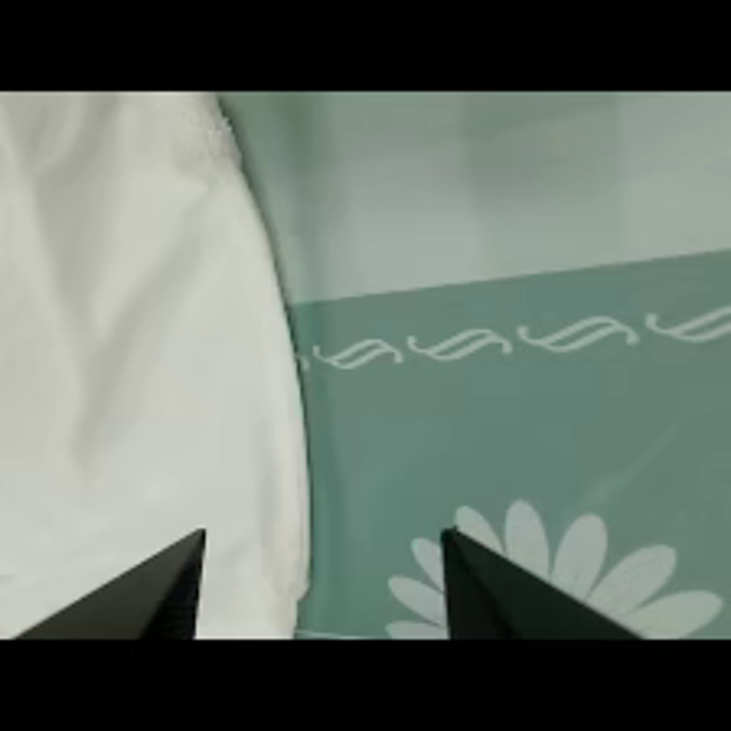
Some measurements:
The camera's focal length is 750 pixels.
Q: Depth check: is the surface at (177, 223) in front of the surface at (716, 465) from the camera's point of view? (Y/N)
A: N.
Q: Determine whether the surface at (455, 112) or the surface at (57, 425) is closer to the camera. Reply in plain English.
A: The surface at (455, 112), it seems.
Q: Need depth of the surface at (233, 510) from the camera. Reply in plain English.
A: That's 30.4 centimeters.
